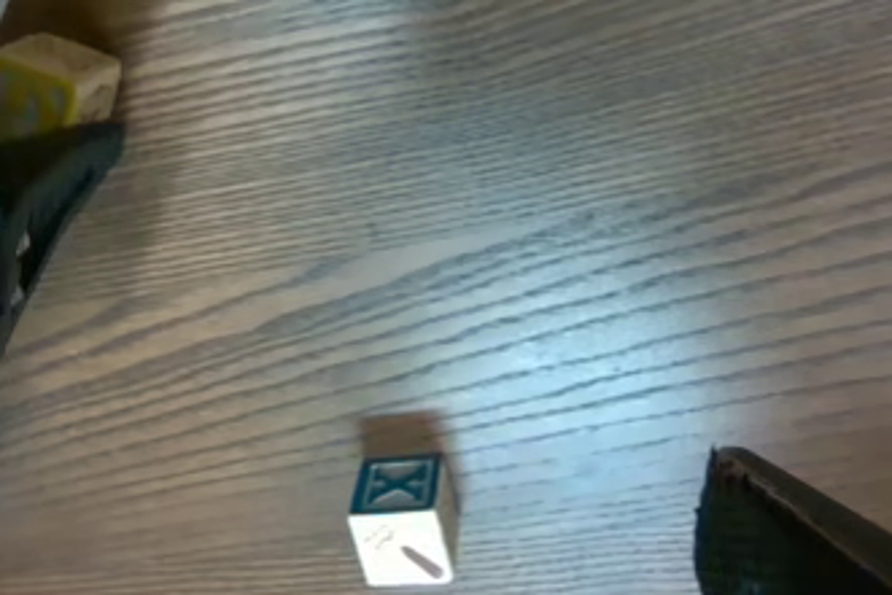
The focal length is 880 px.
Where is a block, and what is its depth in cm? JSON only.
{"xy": [402, 518], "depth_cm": 28.3}
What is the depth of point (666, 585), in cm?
30.6
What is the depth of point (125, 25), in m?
0.27
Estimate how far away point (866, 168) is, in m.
0.24
